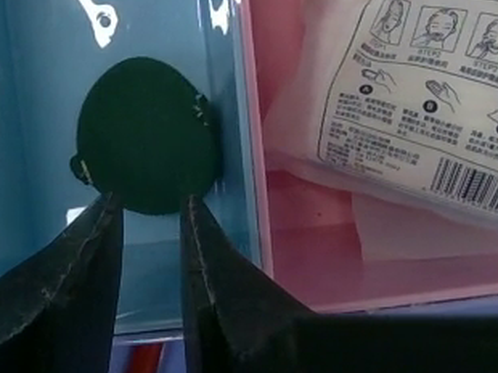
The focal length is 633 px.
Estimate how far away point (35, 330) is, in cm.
7.1
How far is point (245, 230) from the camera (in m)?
0.17
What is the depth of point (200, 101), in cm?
20.5
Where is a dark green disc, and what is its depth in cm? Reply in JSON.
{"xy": [146, 134], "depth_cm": 20.6}
